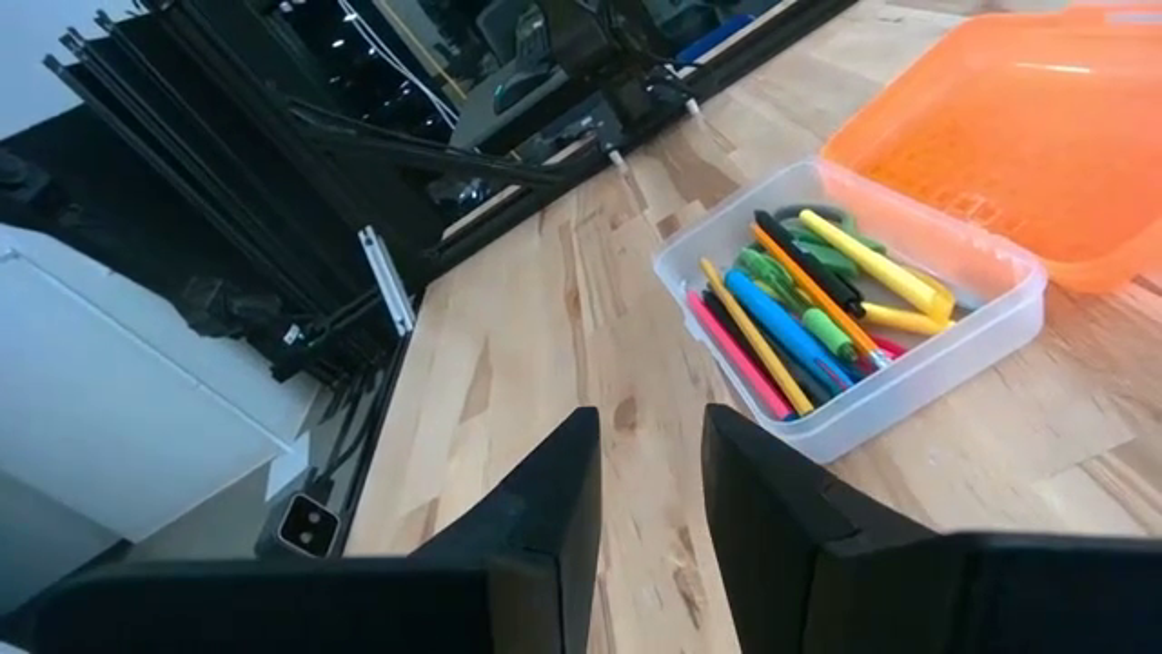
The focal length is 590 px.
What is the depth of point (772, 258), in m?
0.372
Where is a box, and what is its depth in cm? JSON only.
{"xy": [986, 269], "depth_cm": 26.7}
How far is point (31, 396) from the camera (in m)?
2.721
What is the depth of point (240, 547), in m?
2.617
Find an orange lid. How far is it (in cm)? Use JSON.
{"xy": [1010, 133], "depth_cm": 34.2}
